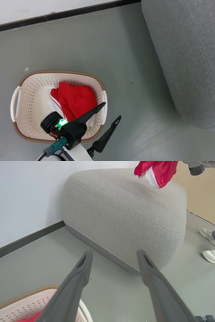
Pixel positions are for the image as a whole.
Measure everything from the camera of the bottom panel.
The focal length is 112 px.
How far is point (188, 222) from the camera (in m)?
1.344
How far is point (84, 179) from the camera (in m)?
0.433
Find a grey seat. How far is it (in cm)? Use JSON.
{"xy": [121, 213], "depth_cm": 39.1}
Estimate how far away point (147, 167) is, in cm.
39.3
